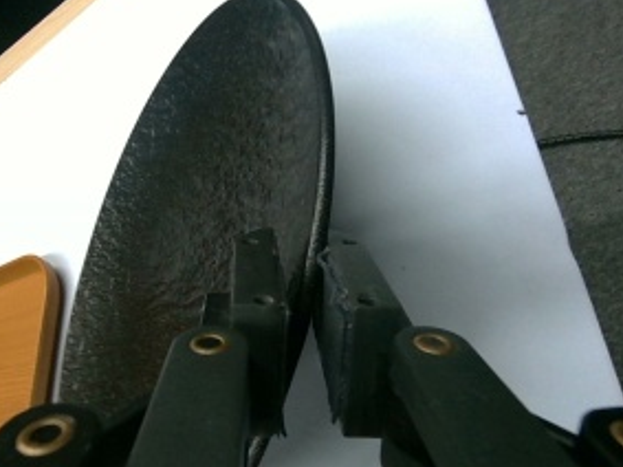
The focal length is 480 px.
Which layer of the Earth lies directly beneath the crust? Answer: The mantle
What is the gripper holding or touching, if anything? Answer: The rim of a black, textured dish
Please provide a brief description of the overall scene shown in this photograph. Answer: A robotic gripper with dark jaws is positioned around the rim of a black, textured, dish-like object above a white surface. Part of an orange-brown object with a raised rim is visible at the left edge. A dark grey textured area with a black cable appears at the right.
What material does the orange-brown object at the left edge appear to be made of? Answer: Wood, or a wood-like material
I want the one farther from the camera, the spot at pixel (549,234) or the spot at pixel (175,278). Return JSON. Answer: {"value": "spot at pixel (175,278)"}
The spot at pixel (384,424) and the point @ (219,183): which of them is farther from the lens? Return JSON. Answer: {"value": "point @ (219,183)"}
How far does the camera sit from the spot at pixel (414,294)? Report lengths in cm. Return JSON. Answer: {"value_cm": 16.9}
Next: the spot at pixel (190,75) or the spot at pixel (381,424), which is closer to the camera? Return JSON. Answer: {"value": "spot at pixel (381,424)"}
